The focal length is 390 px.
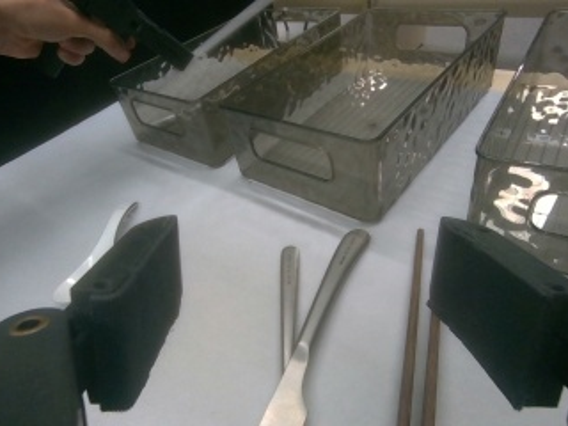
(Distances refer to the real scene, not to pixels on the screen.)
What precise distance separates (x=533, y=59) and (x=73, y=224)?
0.46 metres

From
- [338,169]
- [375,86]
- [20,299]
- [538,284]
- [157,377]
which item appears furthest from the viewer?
[375,86]

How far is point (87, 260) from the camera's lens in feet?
1.03

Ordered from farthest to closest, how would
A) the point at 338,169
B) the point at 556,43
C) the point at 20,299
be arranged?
the point at 556,43 > the point at 20,299 > the point at 338,169

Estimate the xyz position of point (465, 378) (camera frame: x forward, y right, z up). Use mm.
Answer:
(206, 96, -88)

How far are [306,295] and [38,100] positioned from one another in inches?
22.18

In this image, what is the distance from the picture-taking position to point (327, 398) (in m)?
0.21

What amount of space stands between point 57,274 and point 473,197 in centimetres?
32.4

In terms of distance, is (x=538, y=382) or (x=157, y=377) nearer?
(x=538, y=382)

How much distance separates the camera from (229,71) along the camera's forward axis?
0.56 metres

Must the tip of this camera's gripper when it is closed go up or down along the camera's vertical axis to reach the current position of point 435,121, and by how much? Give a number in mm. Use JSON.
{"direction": "up", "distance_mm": 82}

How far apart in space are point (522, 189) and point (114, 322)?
22.5 centimetres

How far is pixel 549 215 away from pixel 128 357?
0.30 metres

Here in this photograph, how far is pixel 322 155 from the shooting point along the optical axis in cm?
29.7

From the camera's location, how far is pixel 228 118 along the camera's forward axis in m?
0.33

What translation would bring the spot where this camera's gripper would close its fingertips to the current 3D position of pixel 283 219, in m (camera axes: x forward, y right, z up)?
(0.211, -0.006, 0.001)

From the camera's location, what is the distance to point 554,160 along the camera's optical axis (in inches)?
12.68

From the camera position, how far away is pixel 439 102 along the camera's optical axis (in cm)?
31.3

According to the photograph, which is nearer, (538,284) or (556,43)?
(538,284)

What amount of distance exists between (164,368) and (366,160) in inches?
7.37

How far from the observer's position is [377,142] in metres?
0.25

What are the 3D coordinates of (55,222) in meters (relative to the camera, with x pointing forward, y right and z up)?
(0.374, -0.227, -0.010)

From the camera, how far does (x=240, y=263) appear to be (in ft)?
0.96

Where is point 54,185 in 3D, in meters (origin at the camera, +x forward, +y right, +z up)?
(0.428, -0.261, 0.031)

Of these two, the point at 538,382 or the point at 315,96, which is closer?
the point at 538,382

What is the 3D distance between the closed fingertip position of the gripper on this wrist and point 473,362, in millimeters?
158

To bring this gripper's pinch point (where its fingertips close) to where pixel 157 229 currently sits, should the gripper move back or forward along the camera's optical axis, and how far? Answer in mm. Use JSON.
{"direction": "back", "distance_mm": 26}
